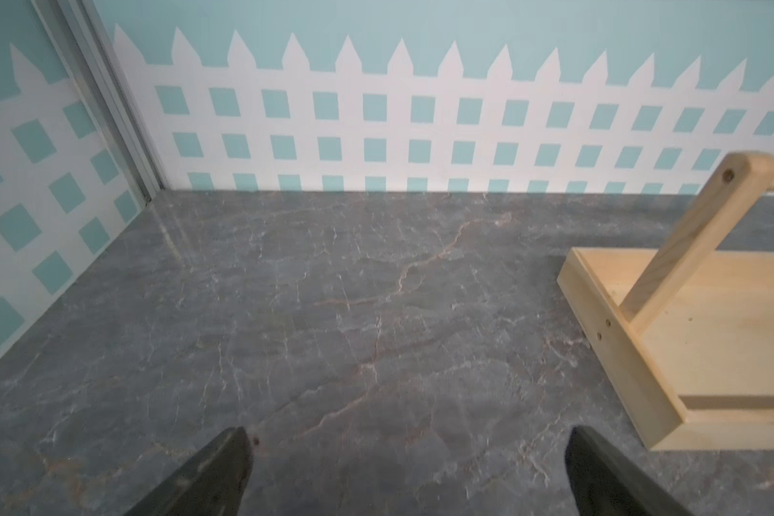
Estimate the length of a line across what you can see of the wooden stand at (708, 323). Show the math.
Physical size ≈ 15.3 cm
Edges: (708, 181), (708, 448)
Size in pixels = 448 − 181 = 267 px
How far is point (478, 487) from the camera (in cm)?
18.4
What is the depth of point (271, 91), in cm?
38.3
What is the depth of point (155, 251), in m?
0.319
